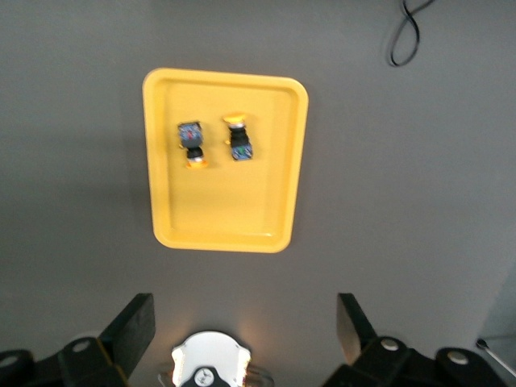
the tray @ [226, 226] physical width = 267 millimetres
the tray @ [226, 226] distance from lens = 635 millimetres
